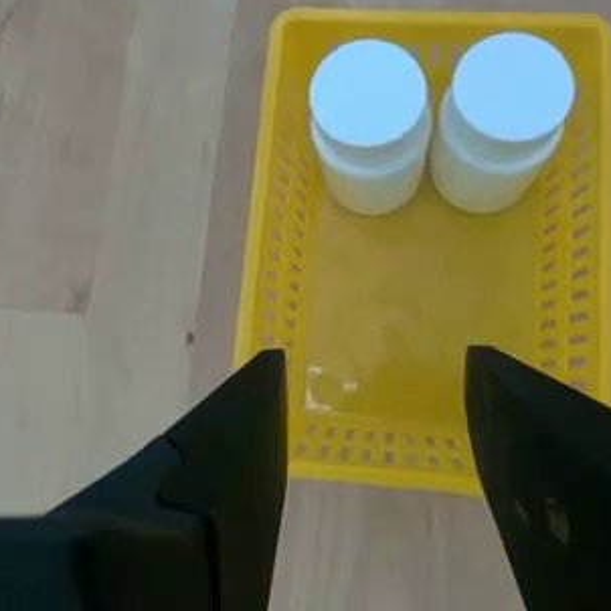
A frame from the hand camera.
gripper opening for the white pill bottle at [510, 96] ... 37mm
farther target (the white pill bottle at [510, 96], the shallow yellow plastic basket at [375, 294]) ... The shallow yellow plastic basket
